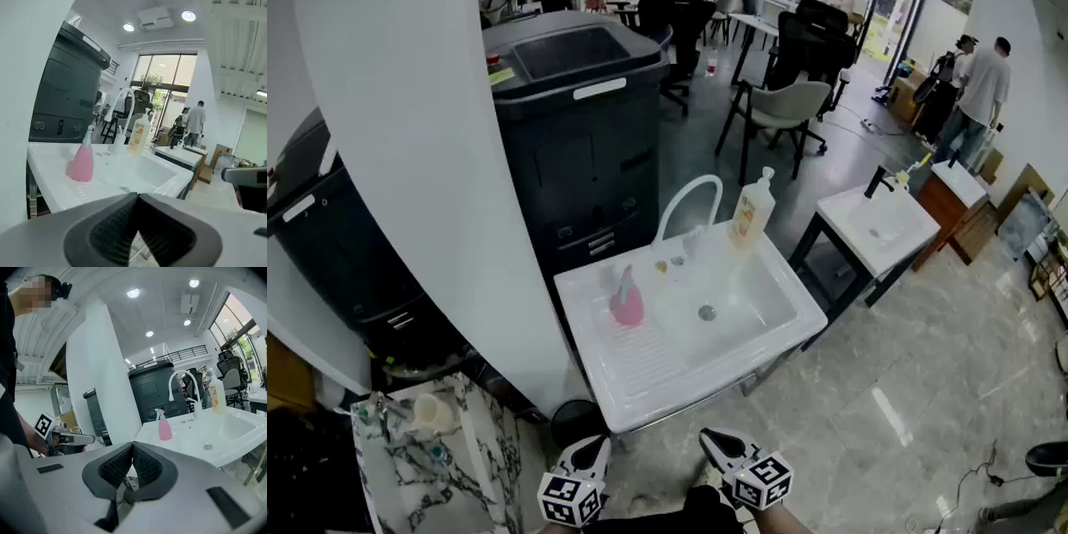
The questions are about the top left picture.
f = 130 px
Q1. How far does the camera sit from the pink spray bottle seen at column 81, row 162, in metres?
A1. ~0.446 m

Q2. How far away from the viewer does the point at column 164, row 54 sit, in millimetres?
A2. ~5682 mm

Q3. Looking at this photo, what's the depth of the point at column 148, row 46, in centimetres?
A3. ~569.4 cm

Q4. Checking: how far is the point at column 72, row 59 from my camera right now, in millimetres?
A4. ~559 mm

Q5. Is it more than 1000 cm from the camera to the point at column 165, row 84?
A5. no

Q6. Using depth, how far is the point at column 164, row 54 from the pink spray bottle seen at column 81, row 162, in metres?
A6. ~6.798 m

